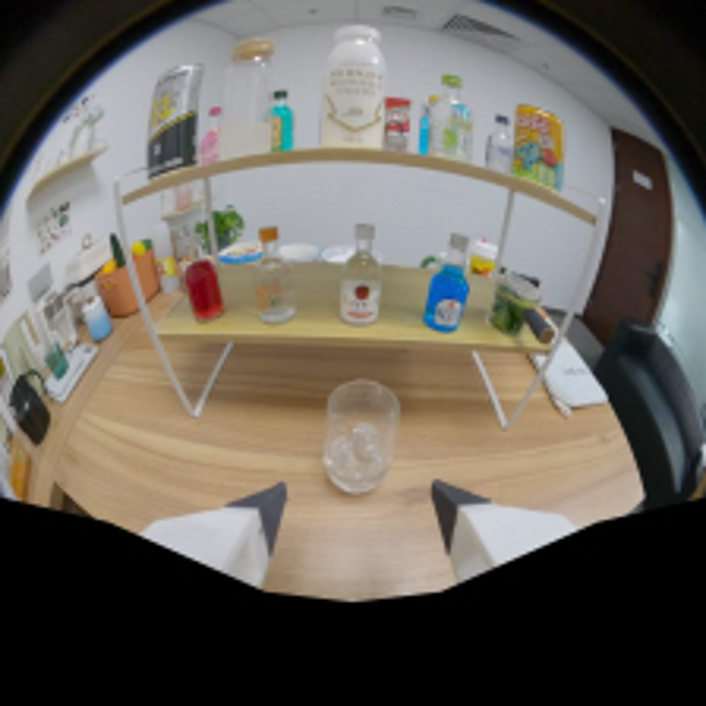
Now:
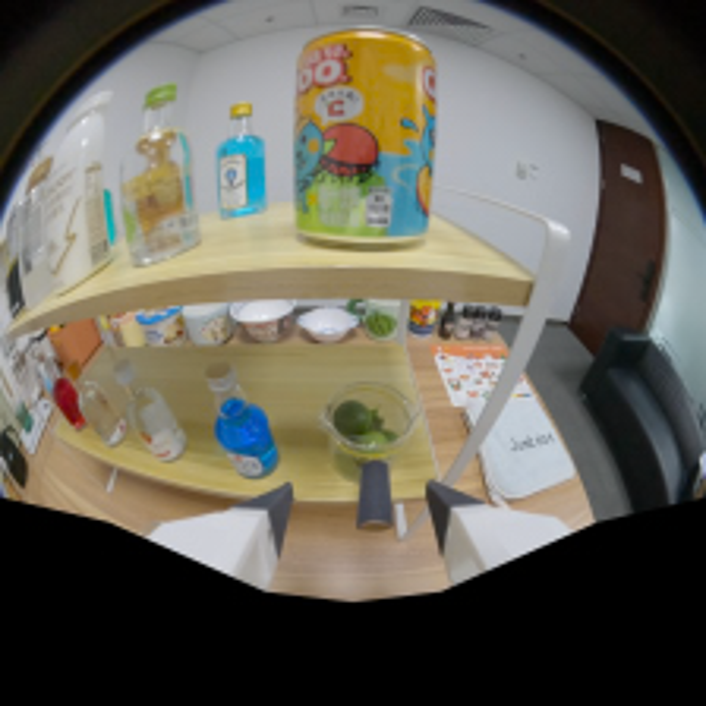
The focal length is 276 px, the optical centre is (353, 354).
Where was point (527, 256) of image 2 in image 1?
[546, 249]
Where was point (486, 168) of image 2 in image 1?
hidden
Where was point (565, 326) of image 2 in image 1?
[578, 318]
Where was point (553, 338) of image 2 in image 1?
hidden
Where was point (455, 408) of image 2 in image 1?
hidden
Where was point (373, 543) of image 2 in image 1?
[485, 431]
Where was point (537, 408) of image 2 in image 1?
[573, 351]
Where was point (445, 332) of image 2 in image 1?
hidden
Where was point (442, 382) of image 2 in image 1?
hidden
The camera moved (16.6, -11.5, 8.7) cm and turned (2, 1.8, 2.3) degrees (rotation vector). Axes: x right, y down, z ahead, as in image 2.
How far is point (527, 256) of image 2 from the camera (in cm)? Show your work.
Same point in image 1: (546, 249)
Lens distortion: too large to triangulate
Estimated depth ≈ 185.0 cm
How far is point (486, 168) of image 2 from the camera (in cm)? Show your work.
Same point in image 1: hidden, so can't triangulate
Estimated depth ≈ 144.1 cm
